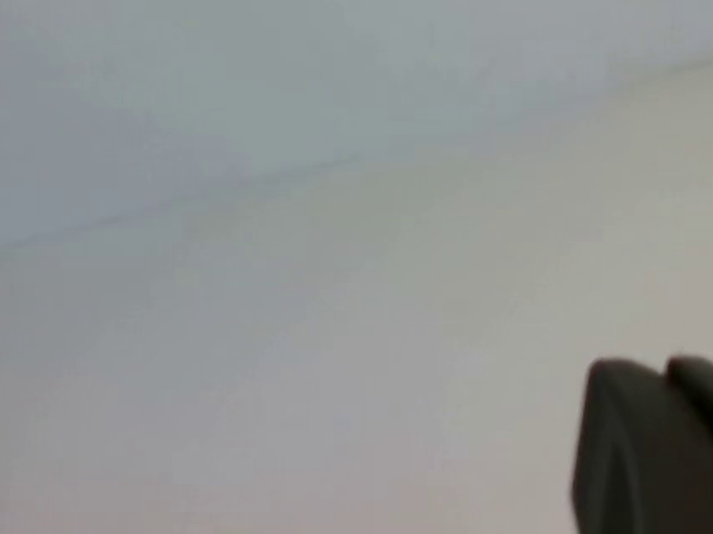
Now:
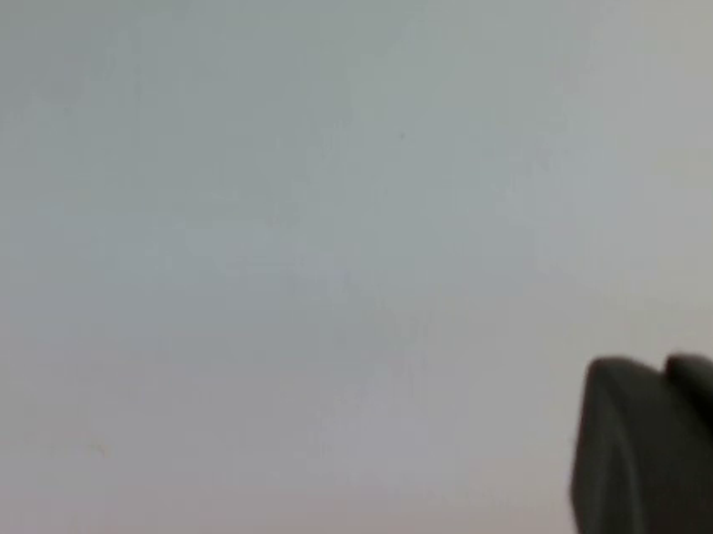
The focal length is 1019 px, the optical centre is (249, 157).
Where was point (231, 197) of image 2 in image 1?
out of view
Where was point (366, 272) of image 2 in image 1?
out of view
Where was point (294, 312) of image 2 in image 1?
out of view
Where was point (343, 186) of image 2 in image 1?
out of view
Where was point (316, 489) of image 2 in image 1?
out of view
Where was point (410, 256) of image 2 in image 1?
out of view
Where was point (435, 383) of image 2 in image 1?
out of view
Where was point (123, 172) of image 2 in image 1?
out of view
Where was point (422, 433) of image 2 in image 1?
out of view
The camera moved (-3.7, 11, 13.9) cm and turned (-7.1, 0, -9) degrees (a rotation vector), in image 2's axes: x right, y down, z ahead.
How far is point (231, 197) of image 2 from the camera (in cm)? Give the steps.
Same point in image 1: out of view, so can't triangulate
Depth by eye ≈ 36.3 cm
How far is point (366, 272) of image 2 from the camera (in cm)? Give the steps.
Same point in image 1: out of view, so can't triangulate
Depth by eye ≈ 33.2 cm
